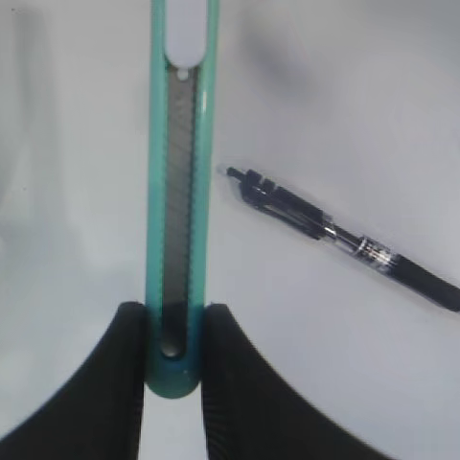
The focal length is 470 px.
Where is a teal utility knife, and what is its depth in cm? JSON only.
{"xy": [185, 24], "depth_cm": 10.5}
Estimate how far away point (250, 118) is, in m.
0.245
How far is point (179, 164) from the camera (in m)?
0.108
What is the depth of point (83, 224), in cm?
24.5
